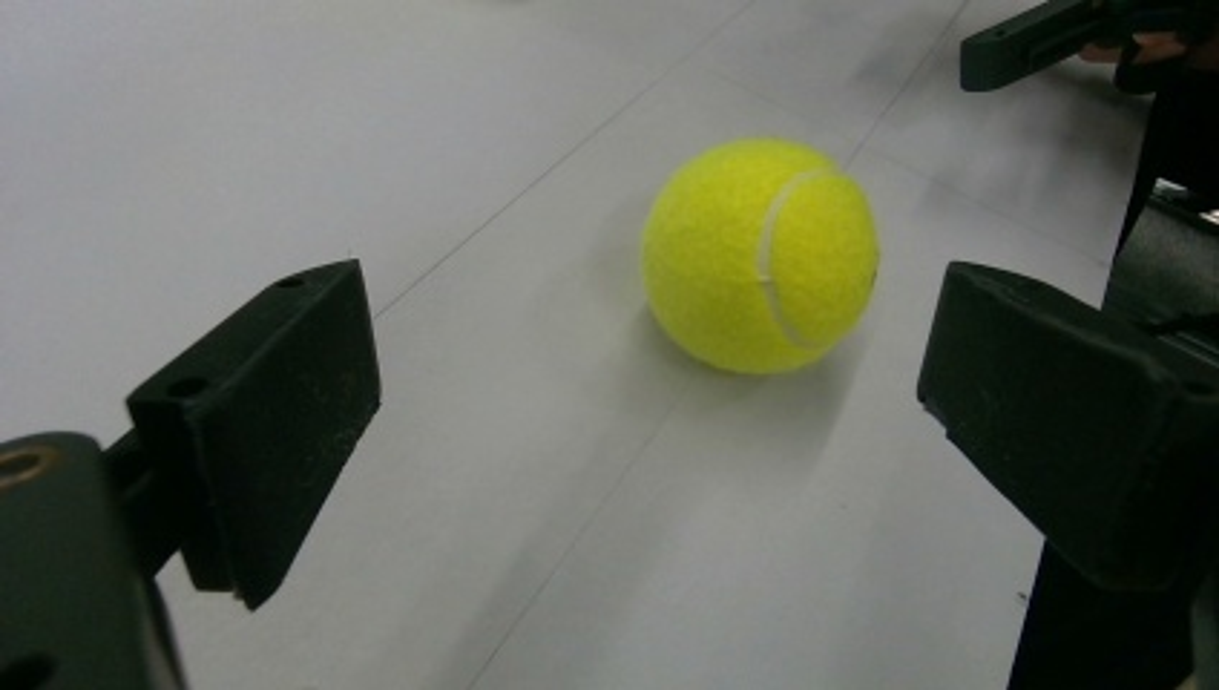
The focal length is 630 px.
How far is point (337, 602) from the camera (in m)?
0.150
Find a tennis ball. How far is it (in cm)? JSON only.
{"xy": [760, 234], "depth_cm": 15.2}
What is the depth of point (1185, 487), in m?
0.063
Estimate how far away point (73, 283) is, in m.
0.192
